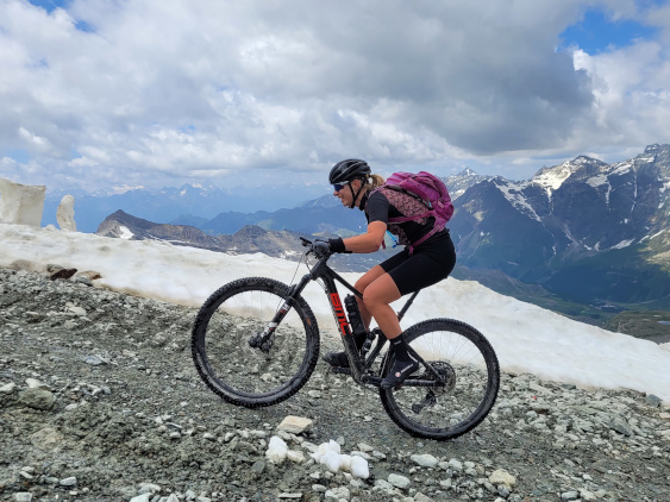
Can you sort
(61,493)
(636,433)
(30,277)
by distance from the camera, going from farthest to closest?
(30,277) > (636,433) > (61,493)

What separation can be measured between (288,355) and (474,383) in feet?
8.95

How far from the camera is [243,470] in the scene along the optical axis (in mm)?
4704

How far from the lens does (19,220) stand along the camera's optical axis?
27.4m

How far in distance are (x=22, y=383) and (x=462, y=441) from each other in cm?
571

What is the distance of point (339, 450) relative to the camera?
17.6 ft

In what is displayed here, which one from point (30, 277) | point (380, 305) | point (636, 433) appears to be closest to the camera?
point (380, 305)

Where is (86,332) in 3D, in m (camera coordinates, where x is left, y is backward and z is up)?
(4.63, -8.52, -1.52)

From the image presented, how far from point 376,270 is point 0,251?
12.0m

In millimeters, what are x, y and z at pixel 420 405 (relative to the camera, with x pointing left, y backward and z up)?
(-1221, -6501, -2192)

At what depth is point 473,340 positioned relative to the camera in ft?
21.6

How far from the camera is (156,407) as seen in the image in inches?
225

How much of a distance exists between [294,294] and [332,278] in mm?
562

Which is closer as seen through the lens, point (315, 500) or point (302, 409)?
point (315, 500)

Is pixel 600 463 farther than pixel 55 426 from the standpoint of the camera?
Yes

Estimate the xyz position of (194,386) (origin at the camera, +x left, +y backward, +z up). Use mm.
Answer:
(2061, -6726, -1986)

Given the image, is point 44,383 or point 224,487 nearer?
point 224,487

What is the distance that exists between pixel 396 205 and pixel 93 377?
4726 millimetres

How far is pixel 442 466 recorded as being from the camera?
5.49m

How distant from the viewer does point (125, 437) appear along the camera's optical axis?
483 centimetres

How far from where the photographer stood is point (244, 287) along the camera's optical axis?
20.2 ft

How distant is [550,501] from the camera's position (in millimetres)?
5116

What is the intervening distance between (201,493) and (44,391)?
7.80 ft
